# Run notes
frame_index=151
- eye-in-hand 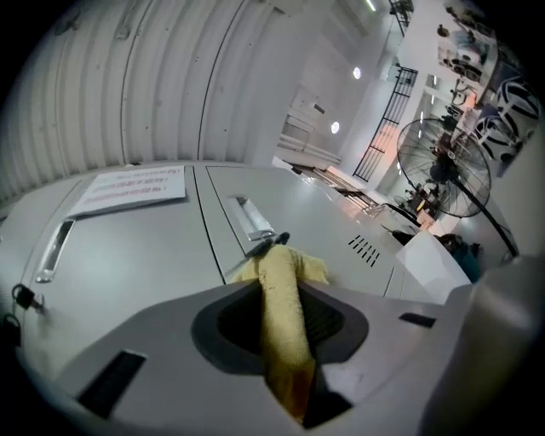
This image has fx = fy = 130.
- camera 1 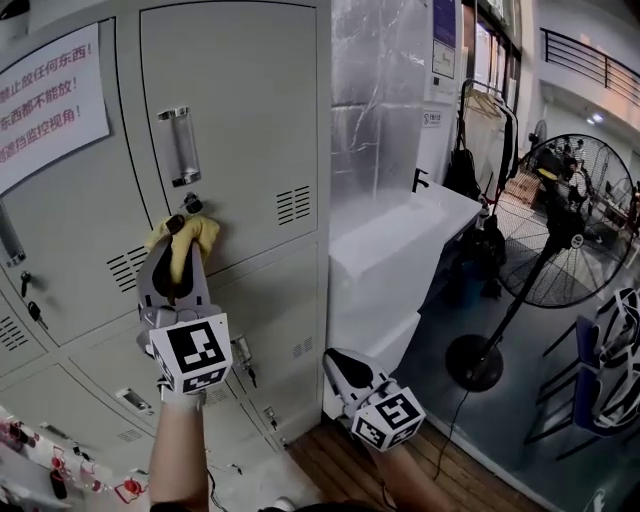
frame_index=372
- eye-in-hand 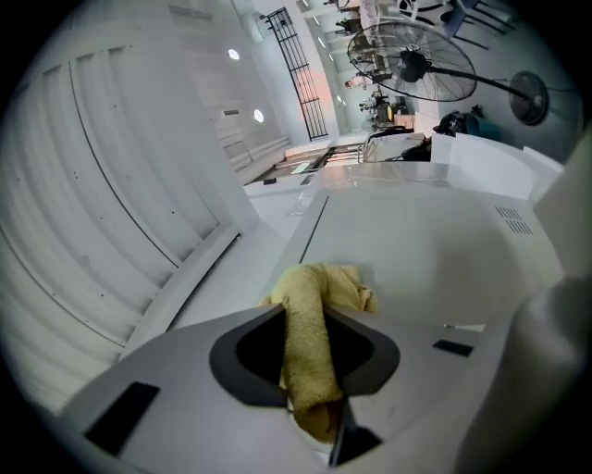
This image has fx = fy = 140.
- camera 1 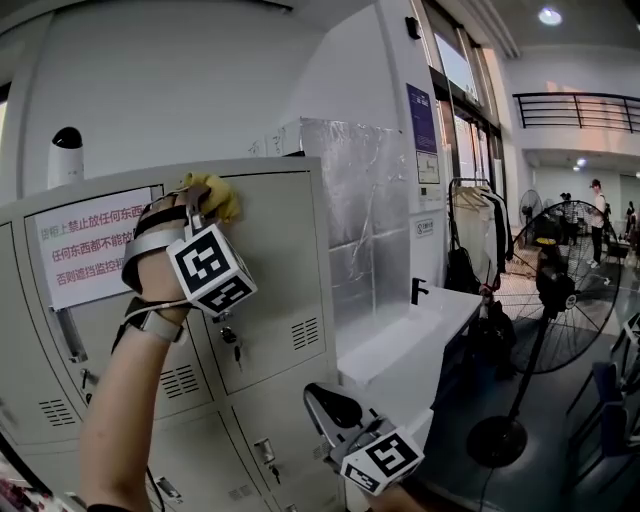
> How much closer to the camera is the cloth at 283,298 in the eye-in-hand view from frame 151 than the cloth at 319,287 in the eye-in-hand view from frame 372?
0.03 m.
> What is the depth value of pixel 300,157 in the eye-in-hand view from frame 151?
Approximately 4.36 m.
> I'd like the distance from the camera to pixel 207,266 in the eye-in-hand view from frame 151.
Approximately 0.11 m.
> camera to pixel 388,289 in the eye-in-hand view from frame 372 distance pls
Approximately 0.12 m.
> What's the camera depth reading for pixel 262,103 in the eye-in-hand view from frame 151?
Approximately 0.95 m.
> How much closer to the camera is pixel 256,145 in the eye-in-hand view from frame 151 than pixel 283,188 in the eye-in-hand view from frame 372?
0.50 m.
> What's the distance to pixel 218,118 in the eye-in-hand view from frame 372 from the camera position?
Approximately 3.01 m.
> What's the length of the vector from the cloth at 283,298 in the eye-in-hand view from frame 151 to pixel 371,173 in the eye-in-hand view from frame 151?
Approximately 6.56 m.
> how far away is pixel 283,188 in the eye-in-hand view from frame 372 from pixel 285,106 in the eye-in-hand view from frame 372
Approximately 5.33 m.
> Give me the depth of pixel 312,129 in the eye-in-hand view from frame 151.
Approximately 4.24 m.
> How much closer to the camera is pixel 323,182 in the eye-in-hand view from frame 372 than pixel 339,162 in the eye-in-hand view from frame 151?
5.17 m.
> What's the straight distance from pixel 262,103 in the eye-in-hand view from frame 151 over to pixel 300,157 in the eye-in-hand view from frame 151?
Approximately 3.72 m.
